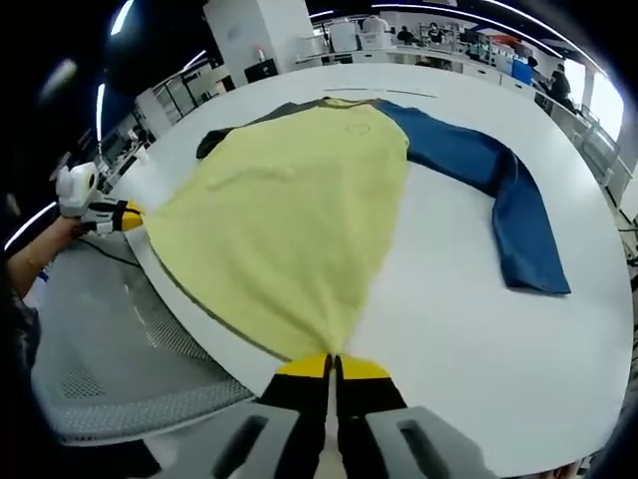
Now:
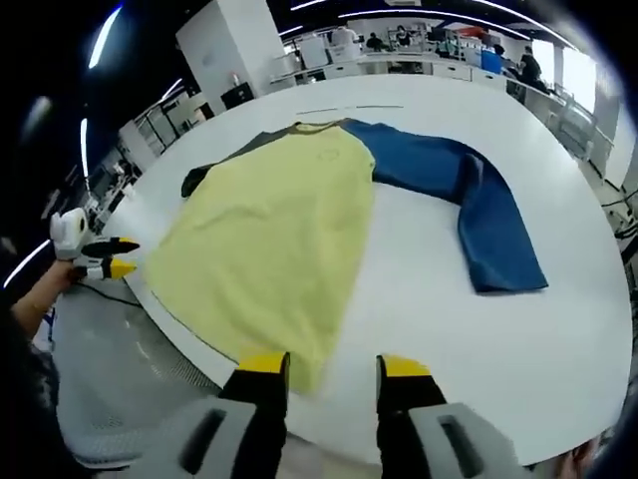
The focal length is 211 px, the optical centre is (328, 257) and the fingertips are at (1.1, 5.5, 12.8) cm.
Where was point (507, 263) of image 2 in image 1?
[536, 262]
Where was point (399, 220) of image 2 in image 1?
[433, 201]
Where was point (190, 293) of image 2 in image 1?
[196, 256]
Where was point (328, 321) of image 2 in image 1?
[353, 293]
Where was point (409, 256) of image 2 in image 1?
[442, 240]
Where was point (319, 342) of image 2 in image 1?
[341, 315]
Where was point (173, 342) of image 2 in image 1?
[171, 309]
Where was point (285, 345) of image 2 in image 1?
[301, 317]
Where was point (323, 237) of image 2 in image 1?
[351, 207]
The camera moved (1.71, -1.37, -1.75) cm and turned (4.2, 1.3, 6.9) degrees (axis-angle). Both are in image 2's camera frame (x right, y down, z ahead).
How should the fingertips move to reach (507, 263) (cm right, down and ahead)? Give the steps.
Match in image 1: (536, 262)
Lens distortion: too large to triangulate
Depth ≈ 13.8 cm
Right of the camera ≈ 15.8 cm
Down from the camera ≈ 0.5 cm
From the fingertips = (right, down, depth) - fingertips = (15.8, 0.5, 13.8) - (1.1, 5.5, 12.8) = (14.7, -5.0, 1.0) cm
Would closing now pinch that exact spot? no
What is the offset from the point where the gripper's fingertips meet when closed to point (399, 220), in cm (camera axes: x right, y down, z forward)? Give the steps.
Match in image 1: (433, 201)
Lens distortion: too large to triangulate
Depth ≈ 19.5 cm
Right of the camera ≈ 6.8 cm
Down from the camera ≈ -3.6 cm
From the fingertips = (right, down, depth) - fingertips = (6.8, -3.6, 19.5) - (1.1, 5.5, 12.8) = (5.7, -9.1, 6.7) cm
Would closing now pinch that exact spot? no
